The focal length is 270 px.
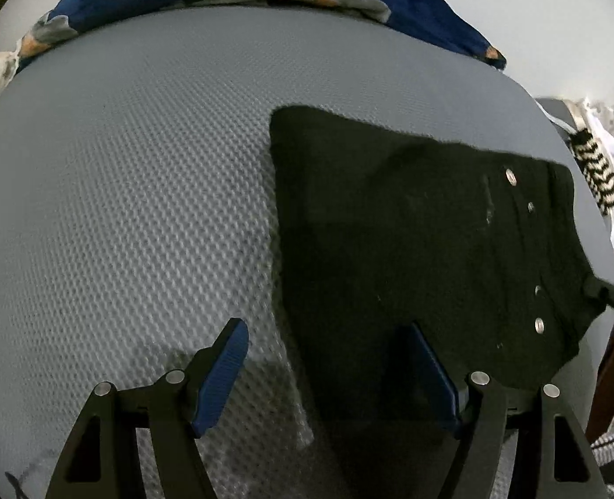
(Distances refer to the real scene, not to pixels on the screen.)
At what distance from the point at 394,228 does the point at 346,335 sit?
56 millimetres

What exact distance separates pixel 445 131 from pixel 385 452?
0.276m

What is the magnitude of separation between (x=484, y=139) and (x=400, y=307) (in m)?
0.264

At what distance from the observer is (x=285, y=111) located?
14.1 cm

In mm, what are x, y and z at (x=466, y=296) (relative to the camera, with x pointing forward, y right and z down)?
(124, 84, 25)

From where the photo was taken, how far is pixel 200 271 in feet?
0.449

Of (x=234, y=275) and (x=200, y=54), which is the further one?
(x=200, y=54)

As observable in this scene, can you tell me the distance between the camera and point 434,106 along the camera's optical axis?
249mm

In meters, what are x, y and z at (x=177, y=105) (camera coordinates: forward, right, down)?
(0.179, -0.107, -0.116)

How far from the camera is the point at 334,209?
12.6 centimetres

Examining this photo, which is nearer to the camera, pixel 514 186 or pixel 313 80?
pixel 514 186

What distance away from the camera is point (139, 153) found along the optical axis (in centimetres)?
15.6

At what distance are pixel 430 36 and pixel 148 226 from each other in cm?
53.7

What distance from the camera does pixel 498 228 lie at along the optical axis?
0.136 m

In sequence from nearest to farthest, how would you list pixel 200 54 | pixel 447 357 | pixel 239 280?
pixel 447 357
pixel 239 280
pixel 200 54

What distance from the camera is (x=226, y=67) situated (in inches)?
8.21

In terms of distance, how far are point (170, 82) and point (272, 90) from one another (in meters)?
0.098

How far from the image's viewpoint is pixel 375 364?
0.107 meters

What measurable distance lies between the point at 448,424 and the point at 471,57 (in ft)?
2.186

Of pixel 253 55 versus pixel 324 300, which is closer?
pixel 324 300

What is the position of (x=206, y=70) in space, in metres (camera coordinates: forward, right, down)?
(0.203, -0.098, -0.168)

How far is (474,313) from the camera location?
0.122 meters

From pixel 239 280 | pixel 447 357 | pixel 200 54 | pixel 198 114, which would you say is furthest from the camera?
pixel 200 54
